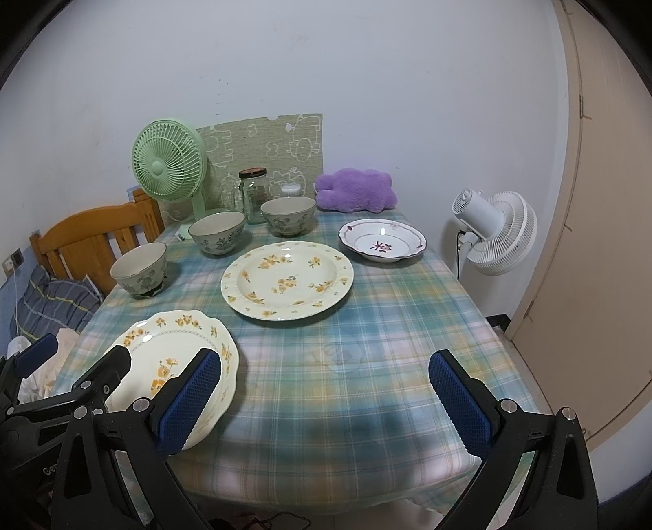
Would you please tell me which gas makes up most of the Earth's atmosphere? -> Nitrogen makes up most of the Earth's atmosphere.
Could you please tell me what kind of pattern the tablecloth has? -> The tablecloth has a plaid pattern.
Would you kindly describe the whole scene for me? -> A cloth-covered table stands against a pale wall, set with plates, bowls, a glass jar and a fluffy purple object. There is a fan on either side and a wooden chair on the left. Black robotic grippers reach in from the bottom of the view.
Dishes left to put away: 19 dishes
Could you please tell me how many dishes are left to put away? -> There are 19 dishes left to put away.
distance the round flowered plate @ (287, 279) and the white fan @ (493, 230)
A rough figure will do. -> Roughly 61 cm.
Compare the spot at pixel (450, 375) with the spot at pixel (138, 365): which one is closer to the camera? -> The spot at pixel (450, 375) is closer to the camera.
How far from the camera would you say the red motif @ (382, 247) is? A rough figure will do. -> 50 cm.
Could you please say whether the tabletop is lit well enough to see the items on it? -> Yes, the tabletop is lit well enough for the items on it to be seen clearly.
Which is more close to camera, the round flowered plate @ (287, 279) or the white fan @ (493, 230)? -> The round flowered plate sits closer.
